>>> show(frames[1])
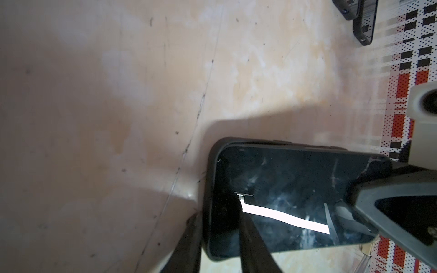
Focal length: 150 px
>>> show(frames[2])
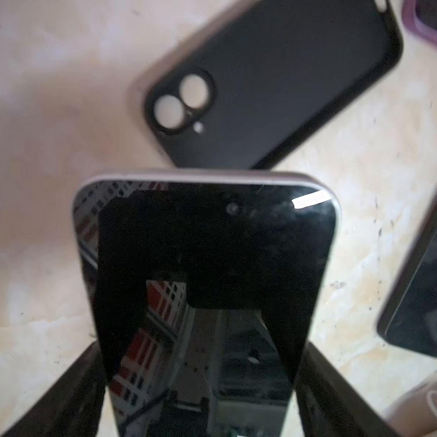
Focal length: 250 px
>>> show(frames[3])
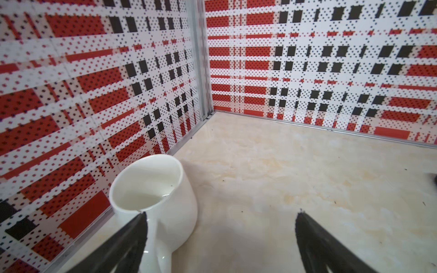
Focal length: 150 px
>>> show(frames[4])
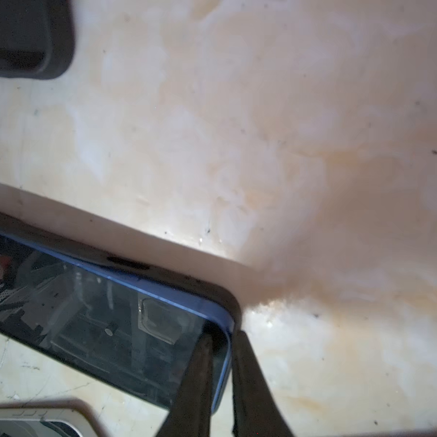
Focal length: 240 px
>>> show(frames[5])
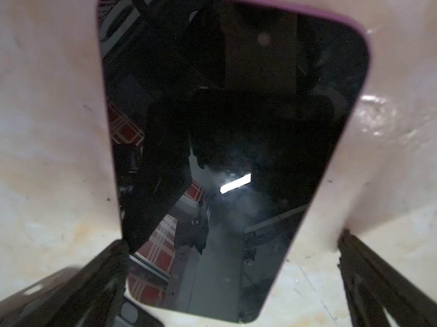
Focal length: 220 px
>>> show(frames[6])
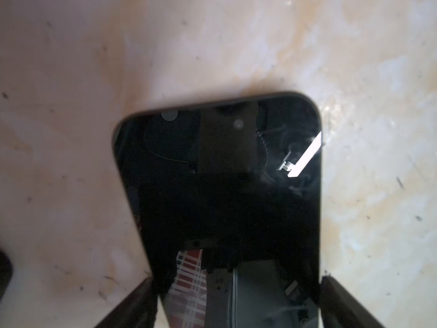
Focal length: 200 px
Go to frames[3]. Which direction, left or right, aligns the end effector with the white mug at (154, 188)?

left

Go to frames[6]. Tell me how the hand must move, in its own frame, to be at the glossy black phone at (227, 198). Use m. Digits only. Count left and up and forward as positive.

(+0.004, +0.042, +0.009)

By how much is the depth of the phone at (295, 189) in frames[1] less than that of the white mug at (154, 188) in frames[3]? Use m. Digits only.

0.123

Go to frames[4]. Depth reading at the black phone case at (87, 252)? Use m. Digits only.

0.107

